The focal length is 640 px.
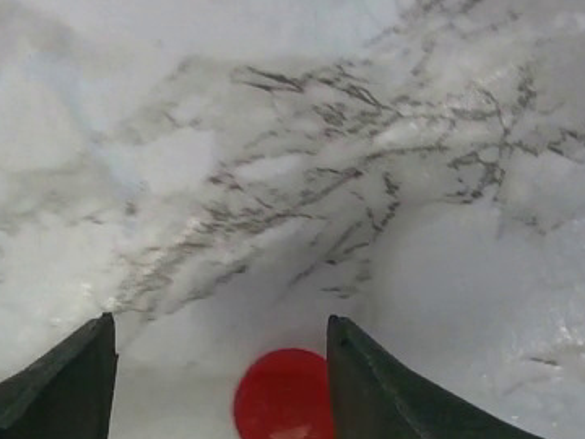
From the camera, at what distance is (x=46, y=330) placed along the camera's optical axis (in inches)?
7.58

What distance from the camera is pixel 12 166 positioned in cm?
19.1

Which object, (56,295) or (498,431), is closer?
(498,431)

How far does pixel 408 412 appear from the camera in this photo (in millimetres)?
88

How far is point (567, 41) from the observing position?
16.8 cm

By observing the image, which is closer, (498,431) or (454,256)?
(498,431)

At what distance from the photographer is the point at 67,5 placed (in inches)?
7.30

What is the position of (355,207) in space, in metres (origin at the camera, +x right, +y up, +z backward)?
(0.017, 0.003, -0.177)

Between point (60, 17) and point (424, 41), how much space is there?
105 millimetres

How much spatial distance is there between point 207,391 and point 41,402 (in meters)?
0.096

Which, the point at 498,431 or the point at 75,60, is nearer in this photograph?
the point at 498,431

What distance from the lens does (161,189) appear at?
185 millimetres

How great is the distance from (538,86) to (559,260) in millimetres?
45

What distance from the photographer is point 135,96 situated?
0.184 metres

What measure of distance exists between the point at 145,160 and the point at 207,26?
4.2cm

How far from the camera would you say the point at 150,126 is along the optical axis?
0.184 metres

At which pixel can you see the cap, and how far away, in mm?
(283, 407), 176 mm

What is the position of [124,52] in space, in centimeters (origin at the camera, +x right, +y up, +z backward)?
(-4.9, 4.8, -18.4)
